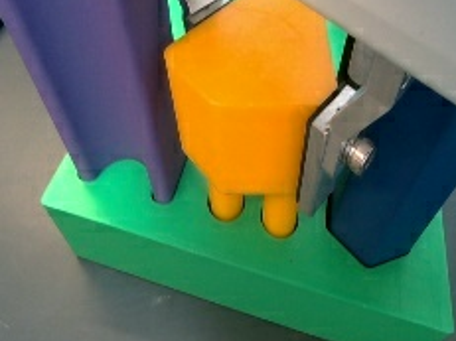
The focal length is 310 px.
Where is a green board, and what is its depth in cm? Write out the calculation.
Position in the image: (399, 310)
Opposite edges: (48, 211), (449, 296)
Apparent span = √((449 - 48)² + (296 - 211)²) = 410 px
True span ≈ 22.6 cm
Depth = focal length × true span / apparent span = 310 × 22.6 / 410 = 17.1 cm
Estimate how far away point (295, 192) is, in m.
0.141
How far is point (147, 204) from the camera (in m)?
0.178
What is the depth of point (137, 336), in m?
0.194
